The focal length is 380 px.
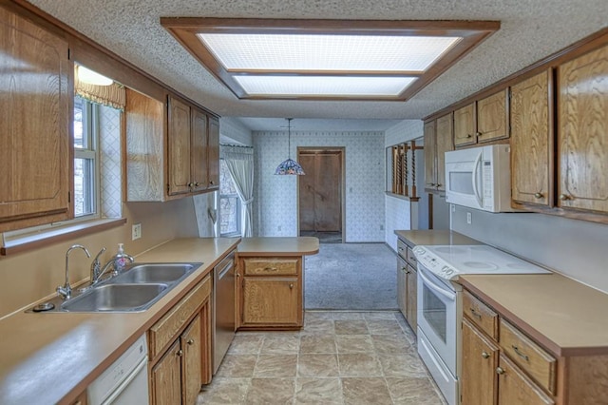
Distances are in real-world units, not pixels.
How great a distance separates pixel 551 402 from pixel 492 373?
47 centimetres

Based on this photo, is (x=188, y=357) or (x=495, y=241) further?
(x=495, y=241)

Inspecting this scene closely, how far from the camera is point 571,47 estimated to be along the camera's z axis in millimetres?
1824

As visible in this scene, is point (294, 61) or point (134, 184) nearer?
point (294, 61)

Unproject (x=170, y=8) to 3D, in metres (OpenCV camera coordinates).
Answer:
(-0.53, -0.76, 1.48)

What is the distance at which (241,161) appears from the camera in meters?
7.01

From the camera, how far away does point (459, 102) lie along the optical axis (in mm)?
3145

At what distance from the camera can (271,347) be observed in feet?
10.8

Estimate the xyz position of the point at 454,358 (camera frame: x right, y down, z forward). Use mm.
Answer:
(935, 971, 2336)

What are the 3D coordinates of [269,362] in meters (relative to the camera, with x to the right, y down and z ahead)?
(-0.28, 1.29, 3.03)

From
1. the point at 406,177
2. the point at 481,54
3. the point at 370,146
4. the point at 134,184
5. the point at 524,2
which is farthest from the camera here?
the point at 370,146

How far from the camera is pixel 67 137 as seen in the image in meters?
1.57

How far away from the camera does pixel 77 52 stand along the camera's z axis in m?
1.72

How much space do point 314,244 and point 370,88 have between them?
5.32 ft

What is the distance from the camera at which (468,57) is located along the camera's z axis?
204cm

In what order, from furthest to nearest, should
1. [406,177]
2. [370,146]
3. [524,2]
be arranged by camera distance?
1. [370,146]
2. [406,177]
3. [524,2]

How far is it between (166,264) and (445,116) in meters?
2.74

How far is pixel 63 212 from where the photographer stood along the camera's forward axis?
5.10 ft

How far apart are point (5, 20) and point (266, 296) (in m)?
2.77

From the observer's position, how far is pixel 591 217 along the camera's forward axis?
1.71m

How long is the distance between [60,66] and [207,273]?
146cm

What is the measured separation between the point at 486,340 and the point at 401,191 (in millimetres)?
5004
